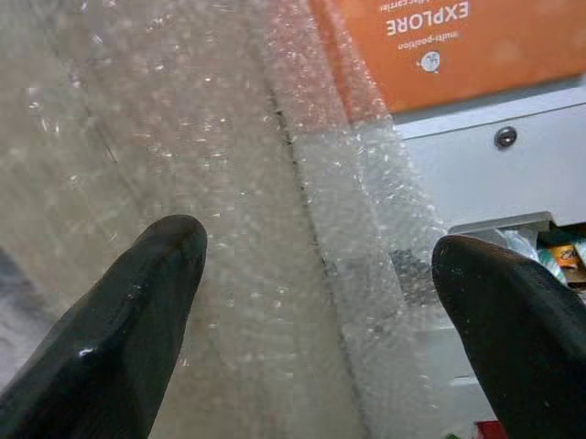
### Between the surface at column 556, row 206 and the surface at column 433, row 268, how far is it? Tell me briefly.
About 39.4 cm, straight-line.

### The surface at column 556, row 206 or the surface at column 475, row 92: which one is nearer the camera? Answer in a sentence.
It looks like the surface at column 475, row 92 is nearer.

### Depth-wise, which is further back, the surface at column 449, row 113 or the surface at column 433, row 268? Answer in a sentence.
The surface at column 449, row 113 is further away.

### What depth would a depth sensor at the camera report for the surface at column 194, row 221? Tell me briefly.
Around 9.7 cm.

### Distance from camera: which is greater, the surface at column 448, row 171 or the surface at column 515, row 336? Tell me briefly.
Looks like the surface at column 448, row 171.

